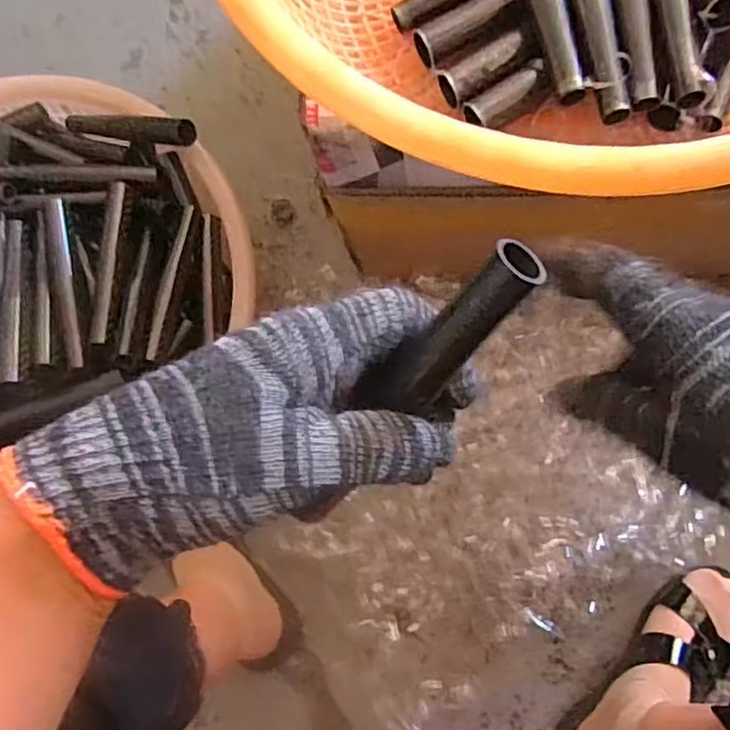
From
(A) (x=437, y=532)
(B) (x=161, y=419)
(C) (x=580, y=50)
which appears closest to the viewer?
(B) (x=161, y=419)

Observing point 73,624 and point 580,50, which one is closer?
point 73,624

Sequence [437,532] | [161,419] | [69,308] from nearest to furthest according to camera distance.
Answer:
[161,419], [69,308], [437,532]

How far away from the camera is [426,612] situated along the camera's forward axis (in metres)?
0.64

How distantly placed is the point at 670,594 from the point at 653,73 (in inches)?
18.15

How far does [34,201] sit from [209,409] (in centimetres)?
49.1

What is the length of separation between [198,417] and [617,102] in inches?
11.75

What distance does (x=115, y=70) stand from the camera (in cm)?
78.4

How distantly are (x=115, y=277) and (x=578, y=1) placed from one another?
15.72 inches

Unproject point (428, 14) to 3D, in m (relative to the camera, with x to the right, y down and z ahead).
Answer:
(0.040, -0.209, 0.416)

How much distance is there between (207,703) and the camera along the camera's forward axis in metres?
0.67

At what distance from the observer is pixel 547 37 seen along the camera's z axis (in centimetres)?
38.0

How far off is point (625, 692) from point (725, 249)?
412mm

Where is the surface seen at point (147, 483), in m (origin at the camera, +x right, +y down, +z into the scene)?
(-0.060, 0.034, 0.190)

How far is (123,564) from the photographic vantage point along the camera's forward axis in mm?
206

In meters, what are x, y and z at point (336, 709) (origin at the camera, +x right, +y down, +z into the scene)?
(-0.027, 0.340, 0.638)

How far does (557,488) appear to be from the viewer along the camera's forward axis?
0.60m

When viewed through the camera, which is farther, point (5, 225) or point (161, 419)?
point (5, 225)

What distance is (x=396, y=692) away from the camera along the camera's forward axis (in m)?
0.63

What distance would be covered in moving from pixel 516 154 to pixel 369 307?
10.6cm

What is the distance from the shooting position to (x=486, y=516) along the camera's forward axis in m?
0.60

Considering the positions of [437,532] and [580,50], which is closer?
[580,50]

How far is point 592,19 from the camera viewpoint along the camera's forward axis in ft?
1.23
